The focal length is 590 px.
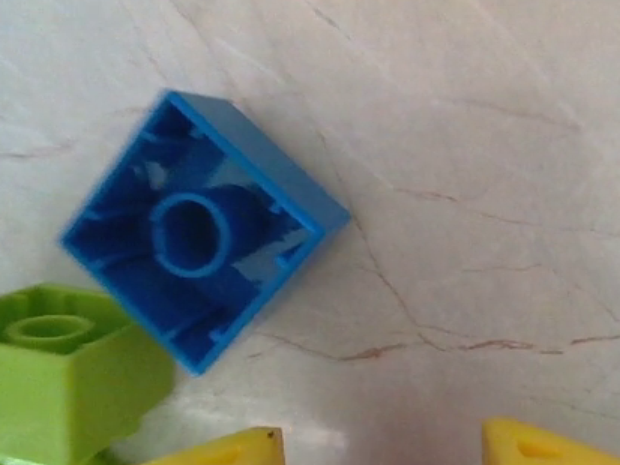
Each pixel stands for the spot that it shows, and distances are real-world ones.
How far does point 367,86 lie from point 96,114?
0.177 ft

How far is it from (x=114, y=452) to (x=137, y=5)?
0.298 feet

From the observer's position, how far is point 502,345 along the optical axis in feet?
0.335

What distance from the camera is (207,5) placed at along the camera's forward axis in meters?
0.109

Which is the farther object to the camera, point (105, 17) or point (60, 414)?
point (105, 17)

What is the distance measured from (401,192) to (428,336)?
0.087ft

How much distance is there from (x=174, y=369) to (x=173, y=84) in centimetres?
5.6

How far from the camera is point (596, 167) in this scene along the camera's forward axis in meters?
0.093

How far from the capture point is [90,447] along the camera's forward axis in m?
0.099

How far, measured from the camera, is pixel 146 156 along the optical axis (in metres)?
0.094

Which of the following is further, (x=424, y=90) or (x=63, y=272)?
(x=63, y=272)

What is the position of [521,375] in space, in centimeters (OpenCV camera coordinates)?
(3.8, 2.6, 10.2)

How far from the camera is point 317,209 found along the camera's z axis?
9.3 cm

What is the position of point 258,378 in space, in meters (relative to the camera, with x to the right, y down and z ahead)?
(-0.010, 0.029, 0.117)

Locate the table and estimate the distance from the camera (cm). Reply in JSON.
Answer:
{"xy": [569, 95], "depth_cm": 9.3}

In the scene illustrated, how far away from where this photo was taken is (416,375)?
4.23 inches

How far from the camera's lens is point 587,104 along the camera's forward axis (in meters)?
0.092
